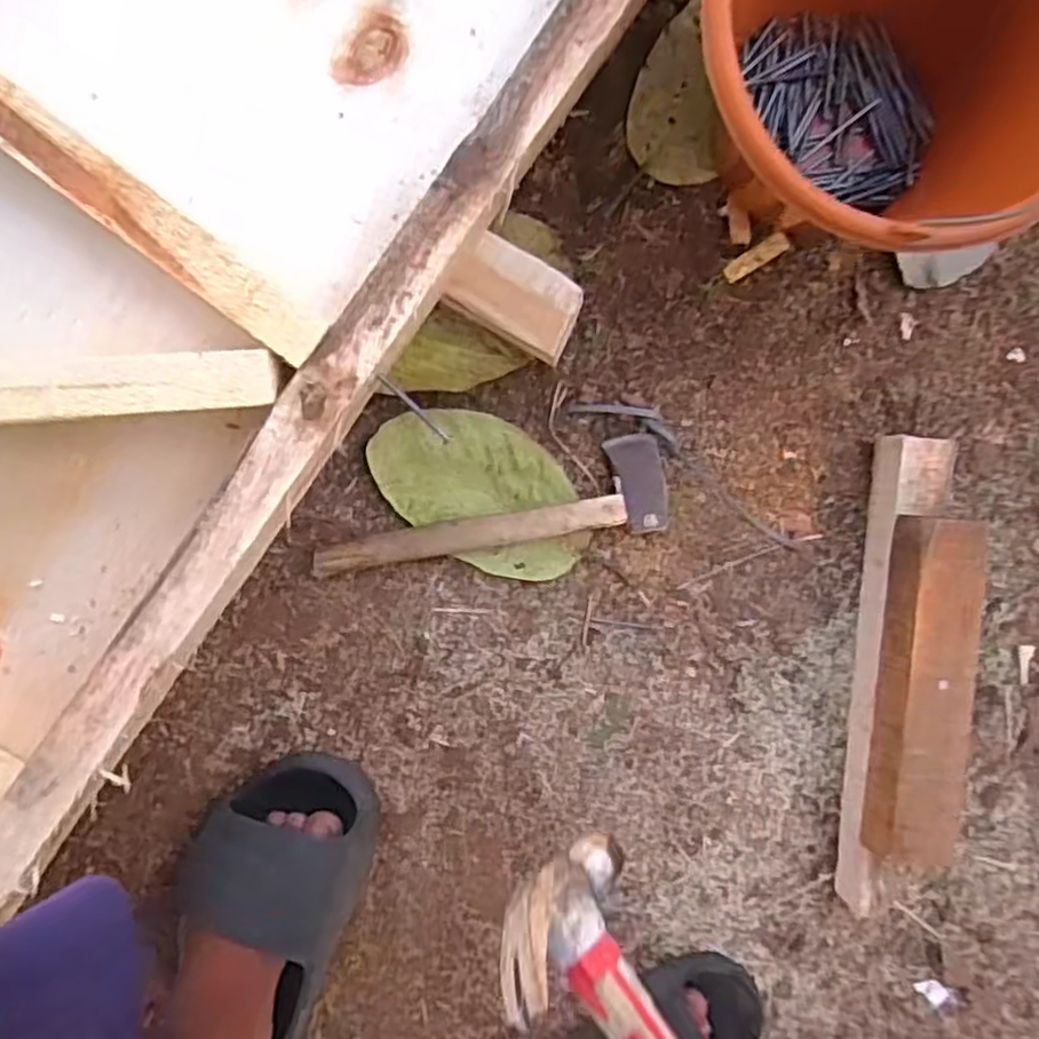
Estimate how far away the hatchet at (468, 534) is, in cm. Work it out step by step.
Edges: (313, 554), (666, 507)
Actual size ≈ 26.5 cm
Apparent size = √((666 − 313)² + (554 − 507)²) = 356 px
Focal length ≈ 790 px
Distance = focal length × actual size / apparent size = 790 × 26.5 / 356 = 58.8 cm
